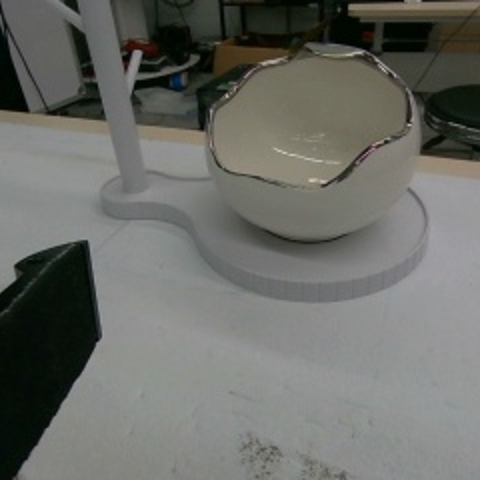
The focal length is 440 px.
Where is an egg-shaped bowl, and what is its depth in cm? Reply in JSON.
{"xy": [313, 127], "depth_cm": 32.1}
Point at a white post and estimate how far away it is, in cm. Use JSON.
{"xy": [117, 109], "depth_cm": 31.9}
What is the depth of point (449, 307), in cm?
25.4
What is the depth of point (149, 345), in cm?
23.8
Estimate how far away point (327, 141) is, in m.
0.321
